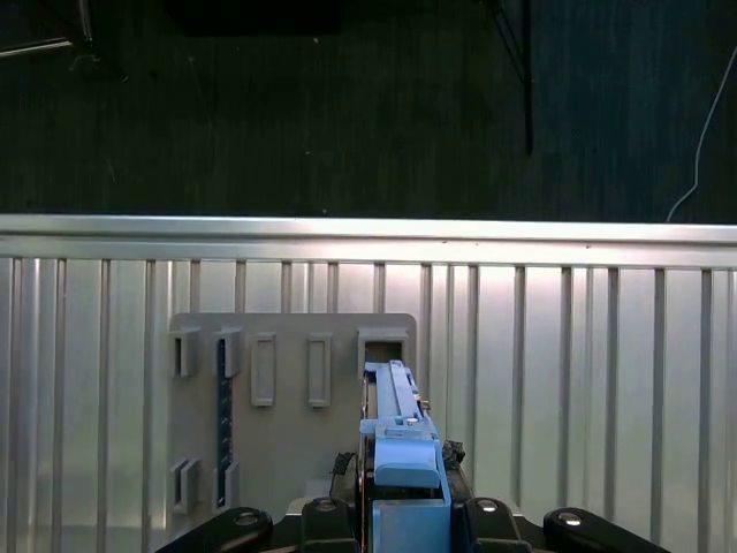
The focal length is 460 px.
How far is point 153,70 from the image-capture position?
121.9 cm

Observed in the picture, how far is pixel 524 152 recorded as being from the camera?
120.1 centimetres

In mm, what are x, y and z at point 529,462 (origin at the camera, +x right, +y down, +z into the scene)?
(137, 155, 387)

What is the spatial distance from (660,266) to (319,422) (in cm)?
31.8

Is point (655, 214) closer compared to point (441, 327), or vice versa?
point (441, 327)

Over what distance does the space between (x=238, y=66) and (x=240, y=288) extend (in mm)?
1037

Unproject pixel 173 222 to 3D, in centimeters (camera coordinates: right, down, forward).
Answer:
(-16.8, -5.0, 38.9)

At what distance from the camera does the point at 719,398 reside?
386 millimetres

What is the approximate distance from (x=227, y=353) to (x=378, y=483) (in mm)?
258

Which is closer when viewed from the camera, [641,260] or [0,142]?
[641,260]

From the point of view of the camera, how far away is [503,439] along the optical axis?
0.39m

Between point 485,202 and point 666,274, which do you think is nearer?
point 666,274

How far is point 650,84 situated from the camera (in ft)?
3.95

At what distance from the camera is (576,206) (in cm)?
120.2

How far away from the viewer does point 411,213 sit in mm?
1207

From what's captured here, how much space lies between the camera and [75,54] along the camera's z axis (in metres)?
1.22

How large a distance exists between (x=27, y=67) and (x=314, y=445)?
141.7 centimetres

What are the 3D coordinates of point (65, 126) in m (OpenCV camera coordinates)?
(-0.827, -0.423, 1.226)

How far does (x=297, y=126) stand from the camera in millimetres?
1212

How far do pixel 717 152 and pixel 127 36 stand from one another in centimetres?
162.3

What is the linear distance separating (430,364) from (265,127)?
1.01 metres
